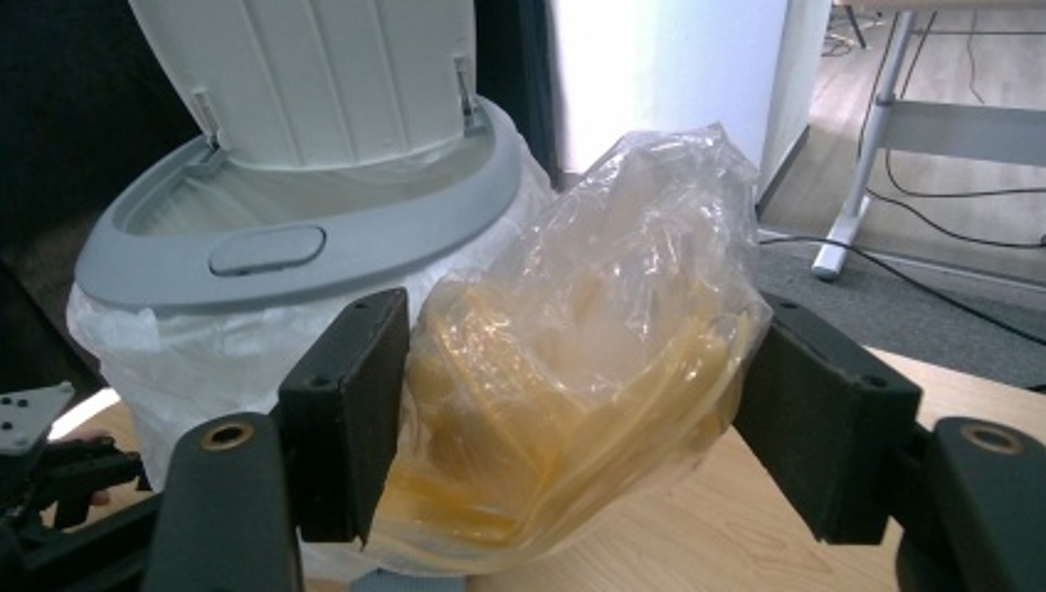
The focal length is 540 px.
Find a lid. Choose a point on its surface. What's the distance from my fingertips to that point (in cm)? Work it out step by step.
Where the fingertips would meet: pixel (564, 326), depth ~ 11.2 cm
Lid: pixel (321, 85), depth ~ 29.4 cm
Ahead = object depth - fingertip depth = 29.4 - 11.2 = 18.2 cm
Right of the fingertips ~ -11.9 cm
Down from the fingertips ~ -12.2 cm
Distance = sqrt(ahead**2 + right**2 + down**2) = sqrt(18.2**2 + (-11.9)**2 + (-12.2)**2) = 24.9 cm
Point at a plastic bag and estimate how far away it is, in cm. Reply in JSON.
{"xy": [583, 346], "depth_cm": 8.5}
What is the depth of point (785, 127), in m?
1.84
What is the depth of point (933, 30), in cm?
159.5
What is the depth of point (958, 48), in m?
1.76
